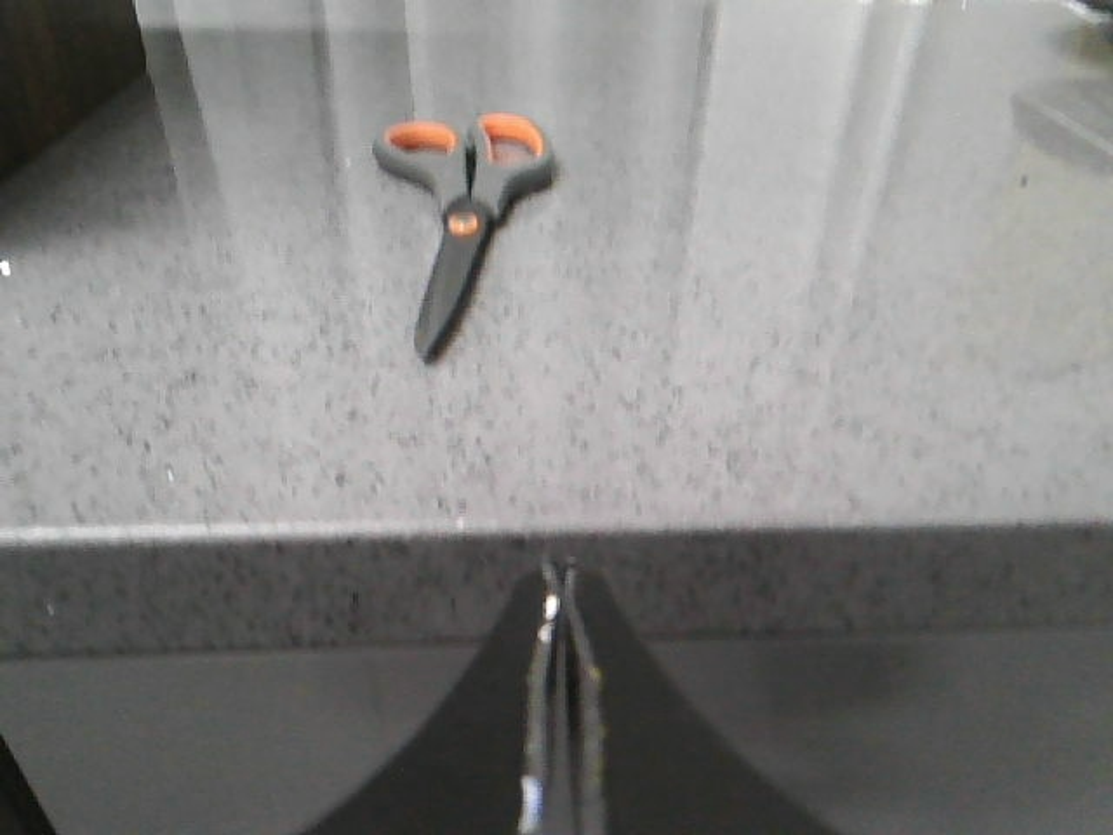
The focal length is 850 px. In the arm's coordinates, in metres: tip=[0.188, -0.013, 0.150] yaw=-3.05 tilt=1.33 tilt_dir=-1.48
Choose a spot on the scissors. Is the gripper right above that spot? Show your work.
Scissors: at (477, 173)
Where the gripper would land: (572, 817)
Gap right in the picture ≈ -0.031 m
Gap up in the picture ≈ 0.265 m
Picture right, in the arm's axes = (cos(yaw), sin(yaw)) = (cos(-3.05), sin(-3.05)) = (-0.996, -0.091)
Picture up, in the arm's axes = (-sin(yaw), cos(yaw)) = (0.091, -0.996)
Move = gap right * picture right + gap up * picture up = -0.031 * (-0.996, -0.091) + 0.265 * (0.091, -0.996) = (0.055, -0.261) m
Goal = tip + move = (0.188, -0.013) + (0.055, -0.261) = (0.243, -0.274) m
Length of the move = sqrt(0.055^2 + (-0.261)^2) = 0.267 m
Lined up (within 0.02 m)? 0.267 >= 0.02, so no
